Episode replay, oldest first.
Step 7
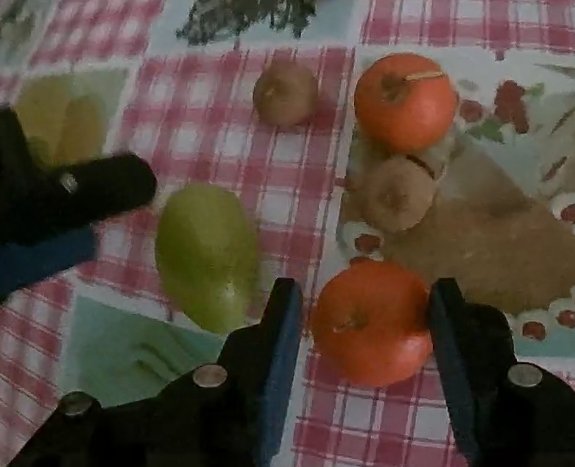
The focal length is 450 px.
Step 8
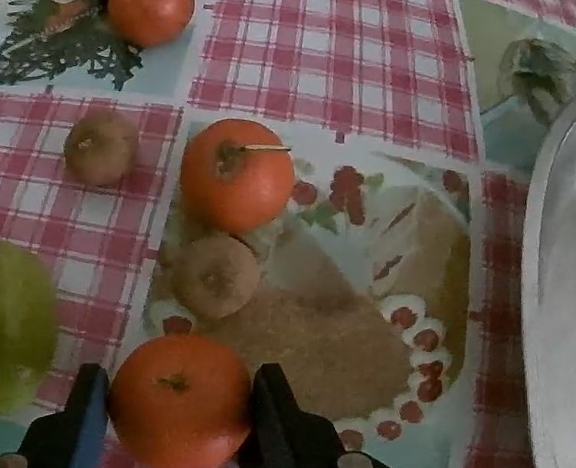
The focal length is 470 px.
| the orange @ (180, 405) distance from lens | 10.4 centimetres |
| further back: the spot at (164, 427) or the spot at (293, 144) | The spot at (293, 144) |
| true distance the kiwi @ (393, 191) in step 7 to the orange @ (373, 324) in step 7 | 4.5 centimetres |
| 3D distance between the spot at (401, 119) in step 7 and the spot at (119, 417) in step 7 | 12.0 centimetres |
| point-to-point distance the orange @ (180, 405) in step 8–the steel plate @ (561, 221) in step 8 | 16.8 centimetres |
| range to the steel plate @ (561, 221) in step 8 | 17.7 centimetres |
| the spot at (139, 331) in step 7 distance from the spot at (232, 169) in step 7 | 8.3 centimetres |
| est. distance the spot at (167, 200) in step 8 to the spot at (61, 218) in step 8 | 4.0 centimetres |
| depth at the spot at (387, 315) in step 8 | 15.8 centimetres |
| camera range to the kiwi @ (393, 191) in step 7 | 14.3 centimetres |
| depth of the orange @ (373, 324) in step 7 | 12.4 centimetres |
